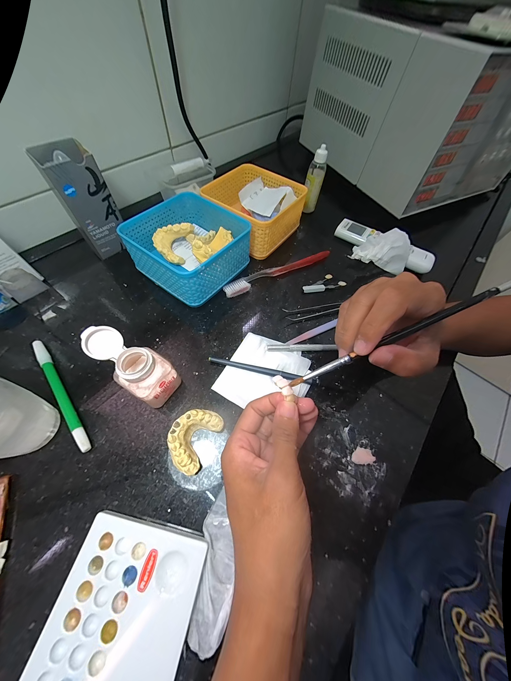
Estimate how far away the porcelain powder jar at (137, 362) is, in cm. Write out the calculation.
Edge pixels: (84, 330), (173, 393)
Real span across the view ~ 10.6 cm
Span in the image = sqrt((173 - 84)**2 + (393 - 330)**2) = 109 px
Focal length ~ 220 px
Depth = focal length * real span / span in the image = 220 * 10.6 / 109 = 21.4 cm
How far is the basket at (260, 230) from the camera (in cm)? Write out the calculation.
Edge pixels: (218, 177), (277, 249)
Real span across the view ~ 15.7 cm
Span in the image = sqrt((277 - 218)**2 + (249 - 177)**2) = 93 px
Depth = focal length * real span / span in the image = 220 * 15.7 / 93 = 37.1 cm
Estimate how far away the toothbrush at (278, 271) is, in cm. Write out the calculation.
Edge pixels: (224, 292), (329, 253)
Real span across the view ~ 17.2 cm
Span in the image = sqrt((329 - 224)**2 + (292 - 253)**2) = 112 px
Depth = focal length * real span / span in the image = 220 * 17.2 / 112 = 33.8 cm
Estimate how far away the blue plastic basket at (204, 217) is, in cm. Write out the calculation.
Edge pixels: (140, 213), (212, 297)
Real span across the view ~ 15.8 cm
Span in the image = sqrt((212 - 140)**2 + (297 - 213)**2) = 111 px
Depth = focal length * real span / span in the image = 220 * 15.8 / 111 = 31.3 cm
